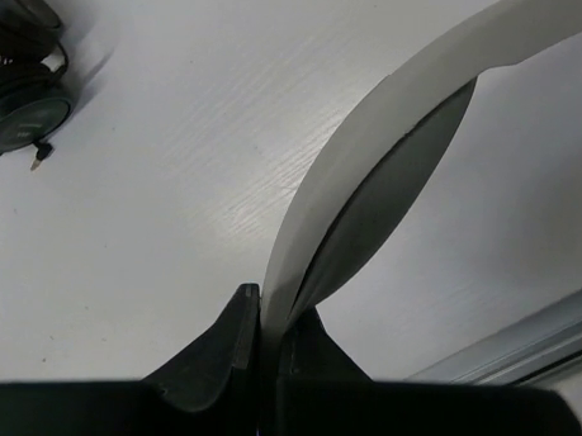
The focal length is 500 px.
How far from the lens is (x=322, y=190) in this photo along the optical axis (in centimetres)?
9.4

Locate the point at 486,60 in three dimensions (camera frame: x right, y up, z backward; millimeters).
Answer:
(33, 26, -84)

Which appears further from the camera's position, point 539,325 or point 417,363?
point 417,363

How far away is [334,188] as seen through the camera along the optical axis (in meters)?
0.092

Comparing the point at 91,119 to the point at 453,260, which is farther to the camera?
the point at 91,119

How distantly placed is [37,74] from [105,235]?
122 millimetres

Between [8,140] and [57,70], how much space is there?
0.060 meters

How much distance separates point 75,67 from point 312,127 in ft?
0.592

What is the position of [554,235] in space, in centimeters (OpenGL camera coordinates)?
(15.5, -1.0, -28.8)

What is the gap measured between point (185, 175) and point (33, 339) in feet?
0.708

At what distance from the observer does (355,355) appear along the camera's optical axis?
34.1 cm

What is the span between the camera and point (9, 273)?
16.55 inches

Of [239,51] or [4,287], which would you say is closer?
[239,51]

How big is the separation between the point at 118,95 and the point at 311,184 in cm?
29.5

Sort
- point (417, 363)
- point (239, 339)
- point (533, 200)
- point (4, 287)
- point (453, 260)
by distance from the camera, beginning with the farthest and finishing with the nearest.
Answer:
point (4, 287) > point (417, 363) > point (453, 260) > point (533, 200) > point (239, 339)

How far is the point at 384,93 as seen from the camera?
9.3 cm

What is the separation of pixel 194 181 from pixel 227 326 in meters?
0.255

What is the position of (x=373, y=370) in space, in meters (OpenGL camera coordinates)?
(0.057, -0.106, -0.340)

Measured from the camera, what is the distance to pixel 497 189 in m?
0.293

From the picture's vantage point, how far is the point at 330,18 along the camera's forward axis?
0.303 meters

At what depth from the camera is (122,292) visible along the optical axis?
39.0 centimetres

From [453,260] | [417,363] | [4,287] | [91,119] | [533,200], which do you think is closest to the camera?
[533,200]

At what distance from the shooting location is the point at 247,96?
0.328 m
